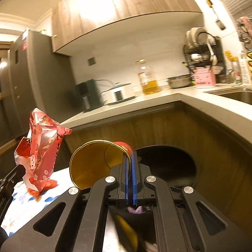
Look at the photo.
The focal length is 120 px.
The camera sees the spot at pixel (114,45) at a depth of one hundred thirteen centimetres.
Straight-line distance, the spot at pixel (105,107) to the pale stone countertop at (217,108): eighty-seven centimetres.
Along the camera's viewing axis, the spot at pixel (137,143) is eighty-five centimetres out.
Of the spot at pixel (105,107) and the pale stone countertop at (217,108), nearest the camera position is the pale stone countertop at (217,108).
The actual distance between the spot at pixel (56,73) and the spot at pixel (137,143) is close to one hundred two centimetres.
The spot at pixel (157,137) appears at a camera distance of eighty-two centimetres.
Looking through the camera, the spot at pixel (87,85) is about one hundred ten centimetres away.
